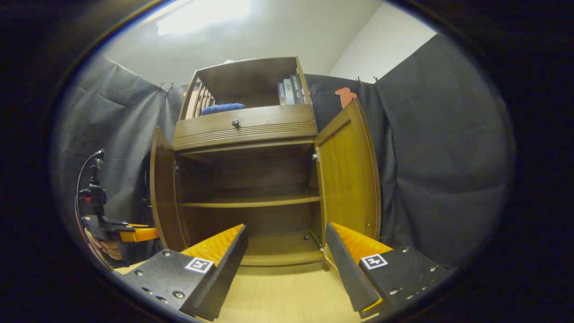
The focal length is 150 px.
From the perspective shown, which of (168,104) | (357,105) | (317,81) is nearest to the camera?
(357,105)

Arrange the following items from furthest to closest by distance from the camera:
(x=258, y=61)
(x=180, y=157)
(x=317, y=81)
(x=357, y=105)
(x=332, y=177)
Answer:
(x=317, y=81), (x=258, y=61), (x=180, y=157), (x=332, y=177), (x=357, y=105)

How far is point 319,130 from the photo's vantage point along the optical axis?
0.943 m

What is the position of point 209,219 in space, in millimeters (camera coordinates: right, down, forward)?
(-409, 341, 658)

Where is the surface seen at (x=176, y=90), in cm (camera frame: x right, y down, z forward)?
(-85.6, -63.9, 80.3)

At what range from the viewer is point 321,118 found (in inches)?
37.93

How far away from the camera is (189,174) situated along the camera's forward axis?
549mm

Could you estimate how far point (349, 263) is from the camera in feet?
0.233

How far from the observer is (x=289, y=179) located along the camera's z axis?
838 millimetres

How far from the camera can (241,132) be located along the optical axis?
488 mm

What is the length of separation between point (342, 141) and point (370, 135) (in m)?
0.091

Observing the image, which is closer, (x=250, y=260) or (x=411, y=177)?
(x=250, y=260)

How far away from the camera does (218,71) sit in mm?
635

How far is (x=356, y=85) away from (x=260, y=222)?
1.433 m

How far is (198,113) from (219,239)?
31.34 inches

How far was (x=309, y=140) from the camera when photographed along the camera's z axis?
1.646ft

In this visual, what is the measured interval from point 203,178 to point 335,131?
0.667 m

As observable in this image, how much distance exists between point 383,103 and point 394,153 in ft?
1.642

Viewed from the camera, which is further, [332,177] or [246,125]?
[246,125]

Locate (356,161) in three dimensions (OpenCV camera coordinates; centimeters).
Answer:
(13.3, -0.1, 26.3)

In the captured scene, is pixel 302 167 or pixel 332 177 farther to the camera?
pixel 302 167

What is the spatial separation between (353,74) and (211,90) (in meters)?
1.766

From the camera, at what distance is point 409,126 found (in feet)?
2.535
